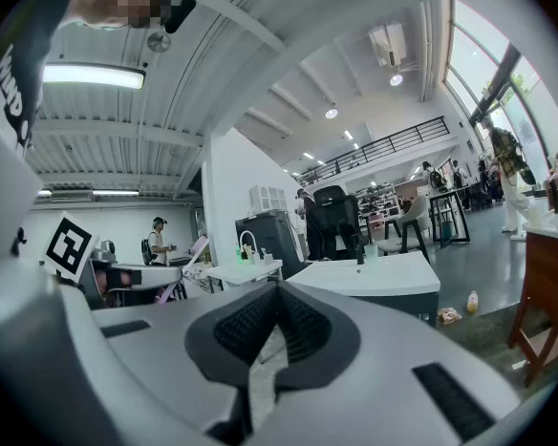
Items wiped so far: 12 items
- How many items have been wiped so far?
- 12 items have been wiped so far.
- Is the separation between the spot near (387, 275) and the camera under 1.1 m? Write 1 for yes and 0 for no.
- 1
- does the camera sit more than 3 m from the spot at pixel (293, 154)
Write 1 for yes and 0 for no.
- 1
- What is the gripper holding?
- Nothing
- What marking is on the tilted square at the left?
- A black-and-white square code
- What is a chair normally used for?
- It is used for sitting on.
